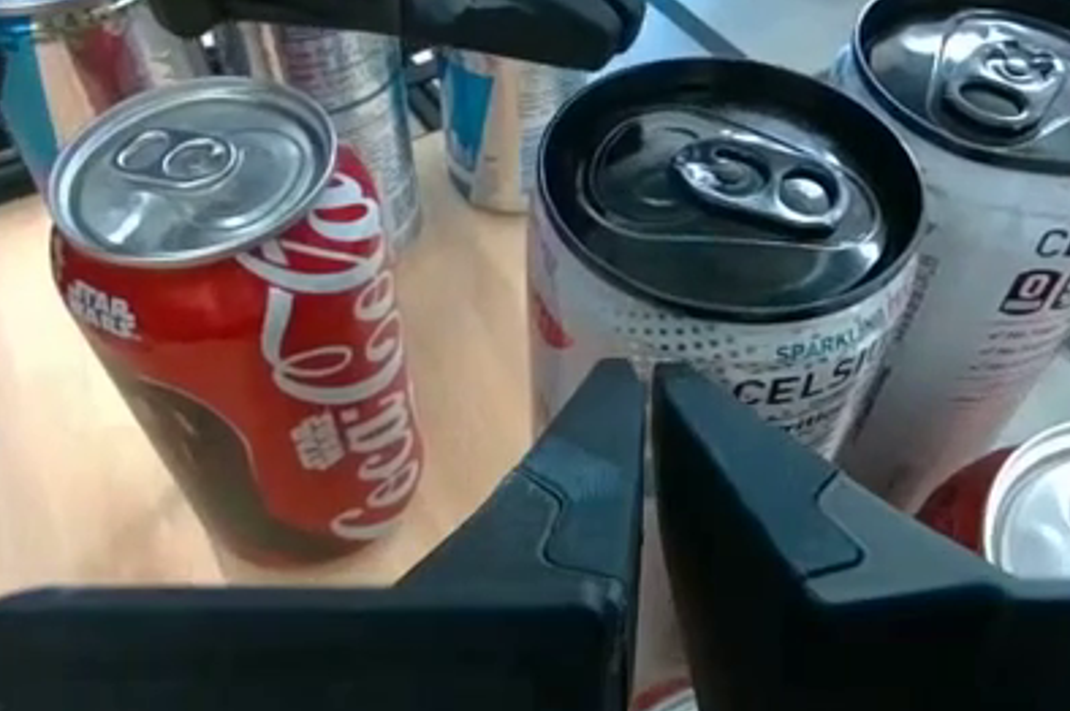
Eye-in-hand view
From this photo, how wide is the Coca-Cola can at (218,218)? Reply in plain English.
The real-world width of the Coca-Cola can at (218,218) is close to 5.9 cm.
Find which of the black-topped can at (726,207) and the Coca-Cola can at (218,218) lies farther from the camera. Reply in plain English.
Of the two, the black-topped can at (726,207) and the Coca-Cola can at (218,218), the farther is the Coca-Cola can.
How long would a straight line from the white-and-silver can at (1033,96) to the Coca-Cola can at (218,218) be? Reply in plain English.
The actual distance between the white-and-silver can at (1033,96) and the Coca-Cola can at (218,218) is close to 14.2 cm.
